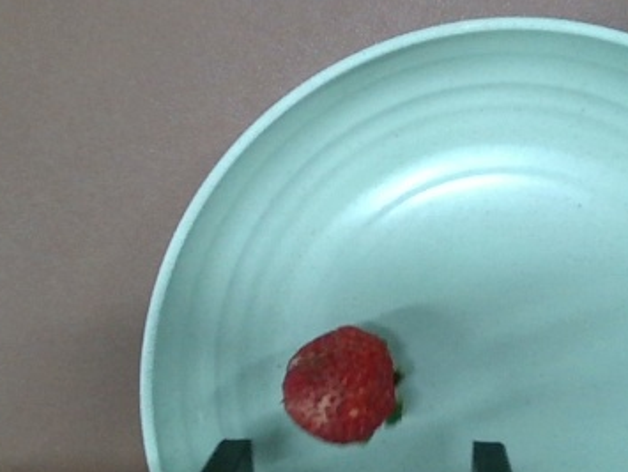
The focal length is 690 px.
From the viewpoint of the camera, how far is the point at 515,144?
192 mm

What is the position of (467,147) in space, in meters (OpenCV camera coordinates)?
(0.045, -0.026, 0.194)

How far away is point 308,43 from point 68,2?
0.241 ft

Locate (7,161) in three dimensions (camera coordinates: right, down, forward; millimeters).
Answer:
(-92, -23, 220)

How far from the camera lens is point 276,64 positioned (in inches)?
8.12

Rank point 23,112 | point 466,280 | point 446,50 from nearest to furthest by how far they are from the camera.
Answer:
point 446,50, point 466,280, point 23,112

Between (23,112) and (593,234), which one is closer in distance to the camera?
(593,234)

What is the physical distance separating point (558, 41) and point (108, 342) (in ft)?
0.52

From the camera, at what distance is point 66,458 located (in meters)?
0.22

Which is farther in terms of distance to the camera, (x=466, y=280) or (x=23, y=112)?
(x=23, y=112)

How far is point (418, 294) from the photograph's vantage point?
0.654 ft

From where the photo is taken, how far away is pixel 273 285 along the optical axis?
0.20m

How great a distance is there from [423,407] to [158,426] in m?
0.07

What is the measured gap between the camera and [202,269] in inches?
7.64

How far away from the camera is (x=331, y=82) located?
0.581 feet

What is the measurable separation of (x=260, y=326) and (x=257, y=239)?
0.03m

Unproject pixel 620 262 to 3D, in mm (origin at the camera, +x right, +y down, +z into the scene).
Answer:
(89, 8, 190)

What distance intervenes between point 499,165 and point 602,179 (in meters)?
0.03

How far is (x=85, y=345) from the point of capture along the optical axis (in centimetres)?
21.9

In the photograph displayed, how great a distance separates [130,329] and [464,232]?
10.5 centimetres

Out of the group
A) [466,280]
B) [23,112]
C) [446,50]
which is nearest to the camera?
[446,50]

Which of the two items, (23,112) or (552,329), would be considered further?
(23,112)

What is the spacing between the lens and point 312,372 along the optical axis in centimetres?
18.2
